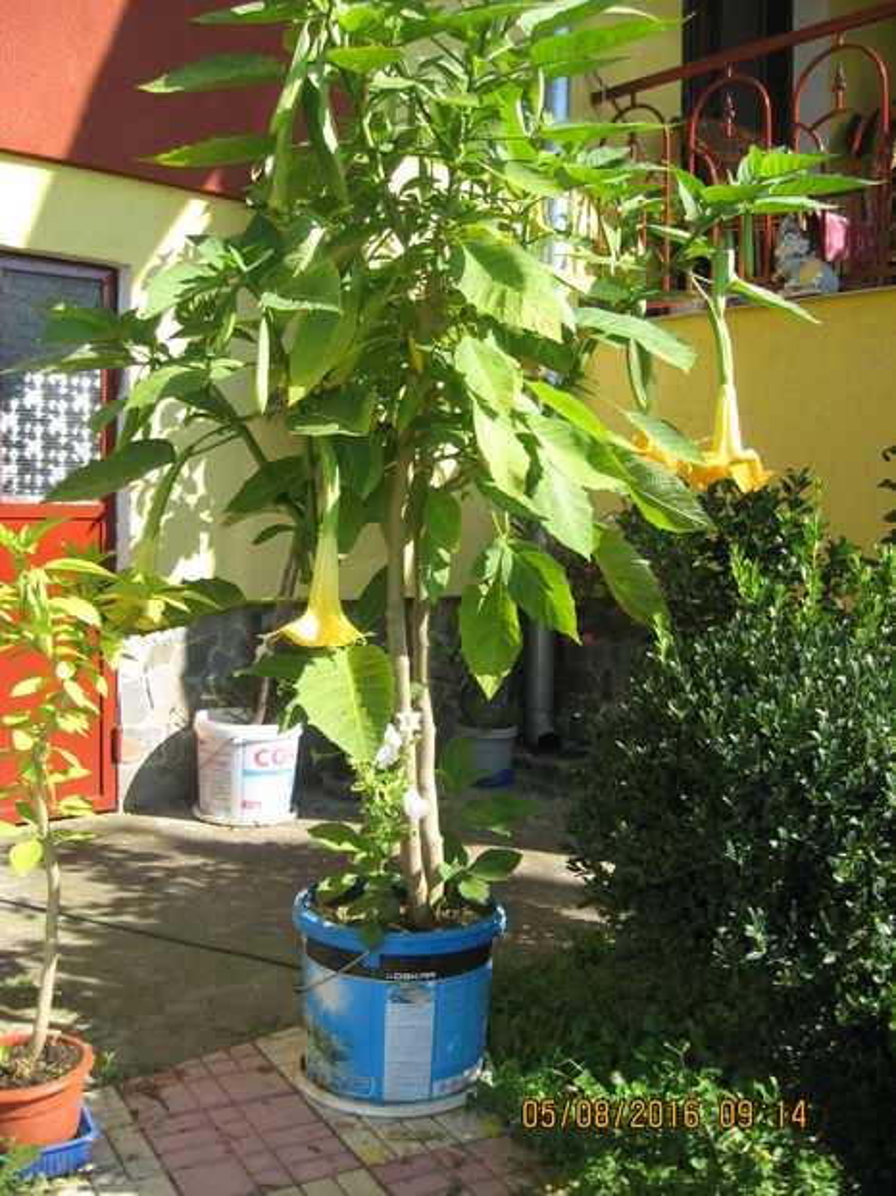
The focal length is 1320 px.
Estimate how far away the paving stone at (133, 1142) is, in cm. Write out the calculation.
Endpoints: (106, 1132), (154, 1159)
Real span ≈ 14.0 cm
Span in the image = √((154 − 106)² + (1159 − 1132)²) = 55 px
Depth = focal length × real span ÷ span in the image = 1320 × 14.0 ÷ 55 = 336.0 cm
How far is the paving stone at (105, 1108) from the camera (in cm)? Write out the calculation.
Endpoints: (99, 1088), (118, 1128)
Real span ≈ 12.0 cm
Span in the image = √((118 − 99)² + (1128 − 1088)²) = 44 px
Depth = focal length × real span ÷ span in the image = 1320 × 12.0 ÷ 44 = 360.0 cm
